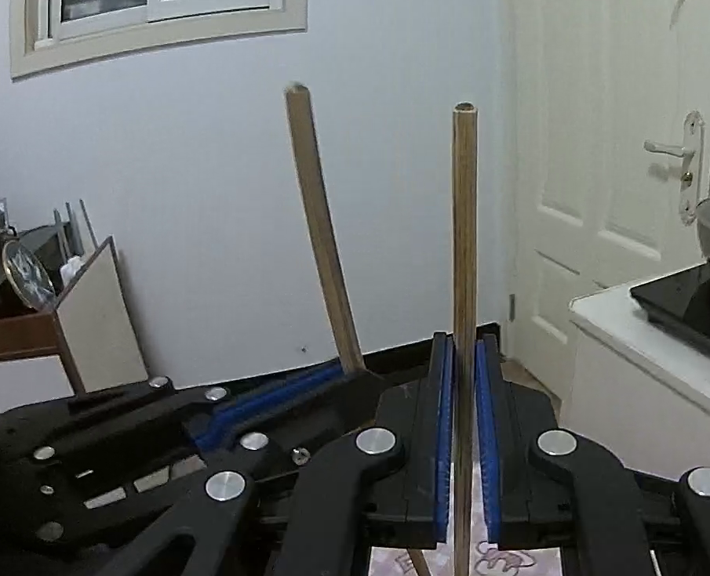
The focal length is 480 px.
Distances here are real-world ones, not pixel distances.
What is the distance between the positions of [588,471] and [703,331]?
51.3 cm

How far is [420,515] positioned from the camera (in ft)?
0.23

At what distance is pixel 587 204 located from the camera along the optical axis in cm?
121.7

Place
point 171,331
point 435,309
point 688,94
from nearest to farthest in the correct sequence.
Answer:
1. point 688,94
2. point 171,331
3. point 435,309

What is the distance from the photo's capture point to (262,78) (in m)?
1.38

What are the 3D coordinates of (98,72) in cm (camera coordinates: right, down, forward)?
(-84.1, -62.1, 126.3)

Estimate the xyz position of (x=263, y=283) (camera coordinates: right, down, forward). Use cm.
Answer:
(-30.7, -1.1, 162.0)

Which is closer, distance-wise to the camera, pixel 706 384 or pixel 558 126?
pixel 706 384

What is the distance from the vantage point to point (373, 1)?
4.392 ft

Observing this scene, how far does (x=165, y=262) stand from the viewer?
1521 mm

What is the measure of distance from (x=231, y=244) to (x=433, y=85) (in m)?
0.84

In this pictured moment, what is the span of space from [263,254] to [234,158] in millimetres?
322

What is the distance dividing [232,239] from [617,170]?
3.816ft

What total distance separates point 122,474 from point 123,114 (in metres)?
1.48

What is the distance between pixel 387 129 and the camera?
4.939 ft

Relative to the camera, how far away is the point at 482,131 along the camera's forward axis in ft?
5.11

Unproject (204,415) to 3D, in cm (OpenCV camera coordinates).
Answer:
(-4.8, 4.0, 14.5)

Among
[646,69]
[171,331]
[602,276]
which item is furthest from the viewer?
[171,331]

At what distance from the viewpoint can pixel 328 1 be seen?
1319mm

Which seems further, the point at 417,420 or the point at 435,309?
the point at 435,309

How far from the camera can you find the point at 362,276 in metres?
1.68

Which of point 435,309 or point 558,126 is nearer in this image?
point 558,126

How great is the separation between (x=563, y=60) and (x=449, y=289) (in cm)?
91.6
